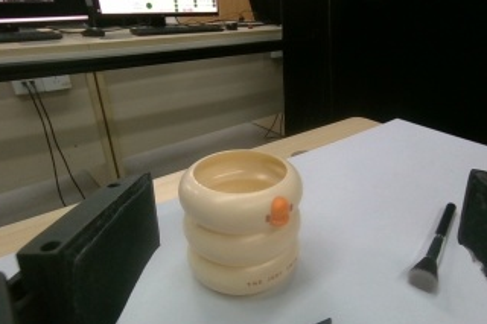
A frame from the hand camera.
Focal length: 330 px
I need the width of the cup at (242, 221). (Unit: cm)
9.4
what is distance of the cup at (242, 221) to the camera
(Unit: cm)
24.0
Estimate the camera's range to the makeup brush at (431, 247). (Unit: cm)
32.3
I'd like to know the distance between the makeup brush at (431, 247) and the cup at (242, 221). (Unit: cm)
20.0
